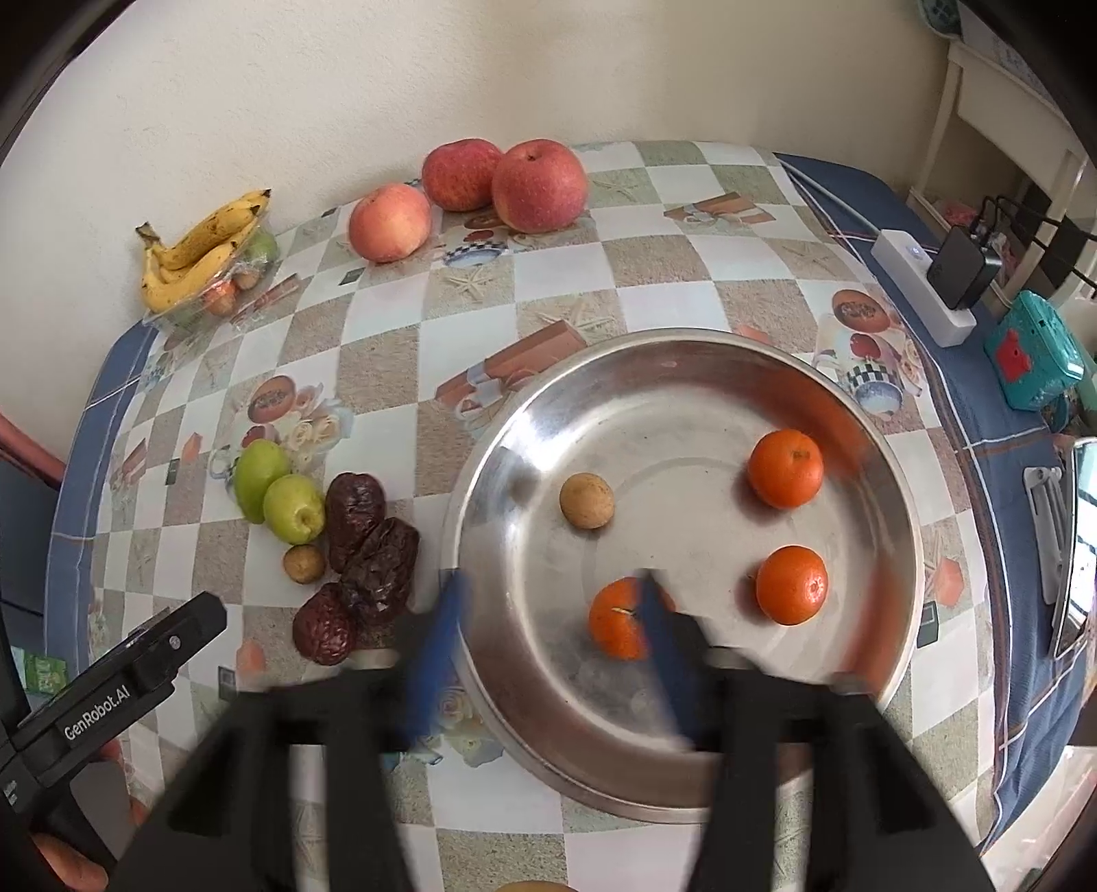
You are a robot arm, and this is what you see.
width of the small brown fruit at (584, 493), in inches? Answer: 1 inch
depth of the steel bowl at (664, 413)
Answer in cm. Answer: 22 centimetres
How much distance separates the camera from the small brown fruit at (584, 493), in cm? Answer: 19 centimetres
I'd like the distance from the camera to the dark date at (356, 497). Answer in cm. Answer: 20 centimetres
